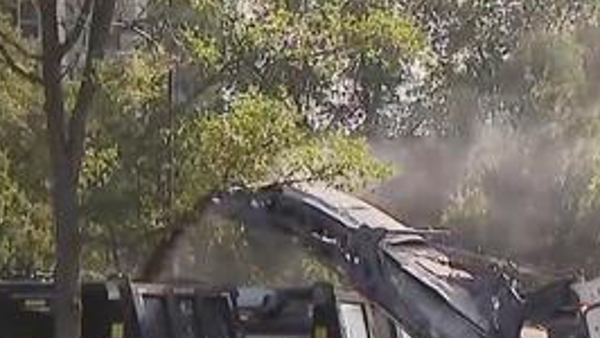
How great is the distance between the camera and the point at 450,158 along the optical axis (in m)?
57.5

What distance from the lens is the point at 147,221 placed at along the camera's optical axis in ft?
117

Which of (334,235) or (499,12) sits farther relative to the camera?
(499,12)

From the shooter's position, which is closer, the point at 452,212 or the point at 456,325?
the point at 456,325

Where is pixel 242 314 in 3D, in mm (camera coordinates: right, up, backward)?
(-698, -1765, -25370)

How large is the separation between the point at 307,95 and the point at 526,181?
18.7 m

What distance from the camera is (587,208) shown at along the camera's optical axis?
52.8 metres

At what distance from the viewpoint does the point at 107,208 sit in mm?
39942

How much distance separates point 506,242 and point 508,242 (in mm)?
69

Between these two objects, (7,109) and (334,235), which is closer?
(334,235)

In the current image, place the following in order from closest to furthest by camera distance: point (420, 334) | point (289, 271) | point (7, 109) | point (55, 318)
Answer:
1. point (55, 318)
2. point (420, 334)
3. point (289, 271)
4. point (7, 109)

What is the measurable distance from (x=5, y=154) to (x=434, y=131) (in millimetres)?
20484

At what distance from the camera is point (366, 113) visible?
59557 millimetres

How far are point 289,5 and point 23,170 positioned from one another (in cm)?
2083

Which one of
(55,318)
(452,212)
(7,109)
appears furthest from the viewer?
(452,212)

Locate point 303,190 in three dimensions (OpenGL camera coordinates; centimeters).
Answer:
(4, -27, -2677)

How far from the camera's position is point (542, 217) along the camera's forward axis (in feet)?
176

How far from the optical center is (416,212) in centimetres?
5524

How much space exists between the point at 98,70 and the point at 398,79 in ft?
126

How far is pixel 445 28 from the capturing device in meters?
61.6

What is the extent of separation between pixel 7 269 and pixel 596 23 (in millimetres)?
26204

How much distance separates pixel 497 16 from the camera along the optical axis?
205ft

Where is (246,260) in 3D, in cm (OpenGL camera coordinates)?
(-80, -139, -3178)
